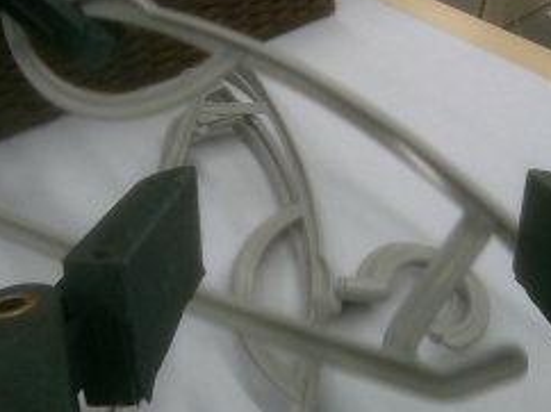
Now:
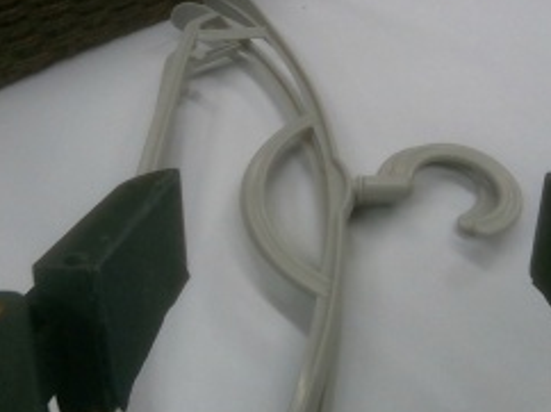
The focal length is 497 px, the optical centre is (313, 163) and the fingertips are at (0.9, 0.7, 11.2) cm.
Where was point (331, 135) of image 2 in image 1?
[319, 229]
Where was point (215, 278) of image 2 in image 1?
[197, 364]
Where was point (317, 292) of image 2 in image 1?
[293, 396]
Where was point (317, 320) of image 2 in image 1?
out of view
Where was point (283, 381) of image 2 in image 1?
out of view
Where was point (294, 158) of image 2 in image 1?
[284, 241]
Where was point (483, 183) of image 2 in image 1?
[457, 289]
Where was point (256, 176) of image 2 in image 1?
[247, 260]
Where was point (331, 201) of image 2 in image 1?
[313, 296]
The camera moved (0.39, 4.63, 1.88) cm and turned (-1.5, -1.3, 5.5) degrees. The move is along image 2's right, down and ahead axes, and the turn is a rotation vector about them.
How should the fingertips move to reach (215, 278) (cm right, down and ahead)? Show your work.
Same point in image 1: (197, 364)
Lens distortion: small
With the camera's turn undone = (197, 364) rotated by (1.5, 1.3, -5.5) degrees = (229, 358)
Shift in y = 358 - 278 = 80 px
Pixels from centre = 358 - 163 = 195 px
Depth = (focal length * move down - pixels from centre * move ahead) / shift = (497 * 4.63 - 195 * 1.88) / 80 = (2301.11 - 366.6) / 80 = 1934.51 / 80 = 24.2 cm
Right of the camera = (x - centre x) * depth / focal length = (215 - 313) * 24.2 / 497 = -4.8 cm
Down from the camera = (y - centre y) * depth / focal length = (278 - 163) * 24.2 / 497 = 5.6 cm
Offset = (right, down, depth) - fingertips = (-4.8, 5.6, 24.2) - (0.9, 0.7, 11.2) = (-5.7, 4.9, 13.0) cm
If I closed now, would that point be between the fingertips? no
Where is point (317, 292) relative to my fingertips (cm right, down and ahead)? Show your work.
Same point in image 1: (293, 396)
Lens distortion: small
With the camera's turn undone = (293, 396) rotated by (1.5, 1.3, -5.5) degrees = (326, 381)
Shift in y = 381 - 292 = 89 px
Pixels from centre = 381 - 163 = 218 px
Depth = (focal length * move down - pixels from centre * move ahead) / shift = (497 * 4.63 - 218 * 1.88) / 89 = (2301.11 - 409.84) / 89 = 1891.27 / 89 = 21.3 cm
Right of the camera = (x - centre x) * depth / focal length = (317 - 313) * 21.3 / 497 = 0.2 cm
Down from the camera = (y - centre y) * depth / focal length = (292 - 163) * 21.3 / 497 = 5.5 cm
Offset = (right, down, depth) - fingertips = (0.2, 5.5, 21.3) - (0.9, 0.7, 11.2) = (-0.7, 4.8, 10.1) cm
If I closed now, would that point be between the fingertips? no
